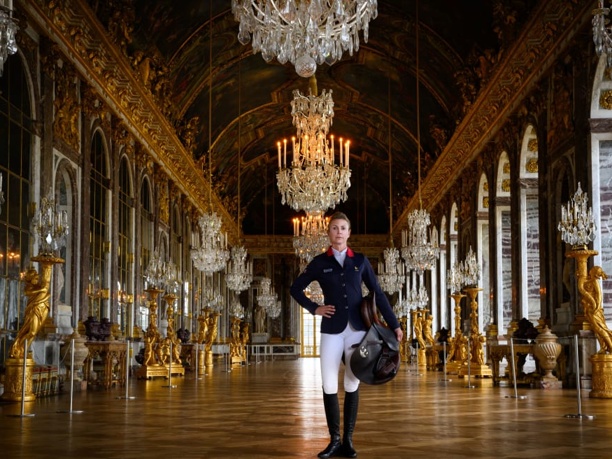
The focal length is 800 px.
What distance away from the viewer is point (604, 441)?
18.8 ft

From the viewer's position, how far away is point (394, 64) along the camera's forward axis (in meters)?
25.0

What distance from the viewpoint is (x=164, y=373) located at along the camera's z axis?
689 inches

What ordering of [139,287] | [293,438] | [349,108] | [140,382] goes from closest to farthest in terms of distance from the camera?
[293,438] → [140,382] → [139,287] → [349,108]

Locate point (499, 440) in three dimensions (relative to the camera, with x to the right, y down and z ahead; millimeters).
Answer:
(1413, 1544, 5808)

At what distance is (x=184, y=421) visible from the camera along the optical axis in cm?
734

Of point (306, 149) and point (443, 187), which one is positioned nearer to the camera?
point (306, 149)

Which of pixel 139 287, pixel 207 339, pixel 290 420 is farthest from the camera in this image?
pixel 207 339

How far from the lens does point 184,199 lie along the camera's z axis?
27552 mm

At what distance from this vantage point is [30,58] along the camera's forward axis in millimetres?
12709

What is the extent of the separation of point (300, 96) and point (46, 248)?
6516mm

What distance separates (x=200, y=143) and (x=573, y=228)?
1916 centimetres

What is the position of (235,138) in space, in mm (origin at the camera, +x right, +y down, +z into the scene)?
(-2901, -3721, 32724)

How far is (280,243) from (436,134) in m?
17.6

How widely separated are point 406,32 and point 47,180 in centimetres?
1249

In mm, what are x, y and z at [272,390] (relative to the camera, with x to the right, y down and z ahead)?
(-533, 2563, 12656)

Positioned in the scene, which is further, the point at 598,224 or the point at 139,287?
the point at 139,287

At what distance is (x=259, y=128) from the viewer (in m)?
33.0

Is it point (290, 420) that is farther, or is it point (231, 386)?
point (231, 386)

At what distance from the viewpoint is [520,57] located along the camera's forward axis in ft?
52.0

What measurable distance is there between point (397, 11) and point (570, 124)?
8950 millimetres

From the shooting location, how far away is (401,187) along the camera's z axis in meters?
37.1

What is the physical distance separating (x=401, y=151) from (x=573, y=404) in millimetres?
24444
